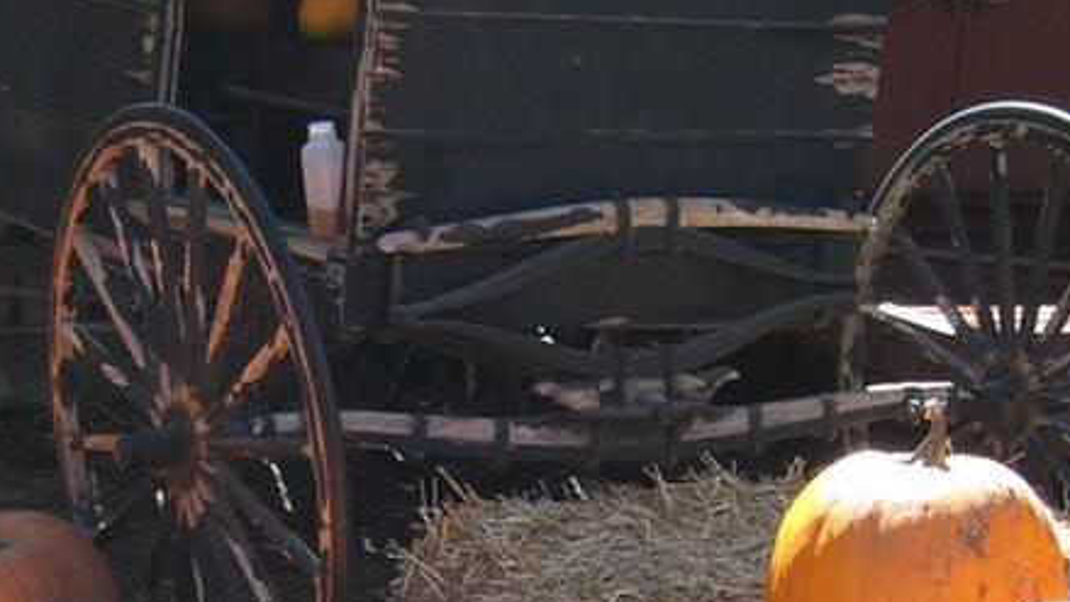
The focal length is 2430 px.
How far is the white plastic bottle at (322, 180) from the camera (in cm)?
511.7
